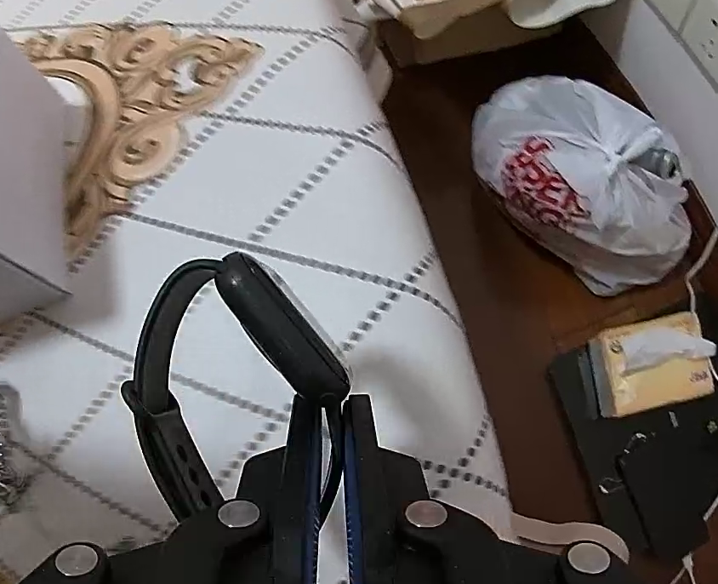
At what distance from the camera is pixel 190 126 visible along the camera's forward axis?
0.742 ft

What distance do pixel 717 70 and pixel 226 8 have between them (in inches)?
19.88

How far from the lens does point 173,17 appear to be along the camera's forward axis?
25.5 centimetres

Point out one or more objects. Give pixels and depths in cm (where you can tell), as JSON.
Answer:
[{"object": "white plastic bag", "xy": [579, 182], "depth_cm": 47.1}, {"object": "black watch", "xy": [241, 327]}]

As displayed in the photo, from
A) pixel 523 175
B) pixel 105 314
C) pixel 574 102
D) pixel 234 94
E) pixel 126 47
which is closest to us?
pixel 105 314

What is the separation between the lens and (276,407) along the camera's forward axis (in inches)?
7.15

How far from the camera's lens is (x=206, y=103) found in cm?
22.9

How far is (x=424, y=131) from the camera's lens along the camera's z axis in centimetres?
71.4

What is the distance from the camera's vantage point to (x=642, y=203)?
1.622 feet

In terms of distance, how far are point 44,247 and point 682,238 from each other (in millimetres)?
630

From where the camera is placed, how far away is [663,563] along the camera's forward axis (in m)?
0.490

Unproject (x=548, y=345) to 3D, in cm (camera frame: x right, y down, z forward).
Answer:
(23.0, 6.5, 60.6)

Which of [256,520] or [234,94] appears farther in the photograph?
[234,94]

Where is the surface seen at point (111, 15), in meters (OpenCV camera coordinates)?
(-0.151, -0.171, 0.266)

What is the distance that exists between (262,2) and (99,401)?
215mm

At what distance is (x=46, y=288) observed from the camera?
0.634 feet

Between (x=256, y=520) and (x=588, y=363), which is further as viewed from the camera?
(x=588, y=363)

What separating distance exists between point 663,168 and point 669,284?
18.4 centimetres
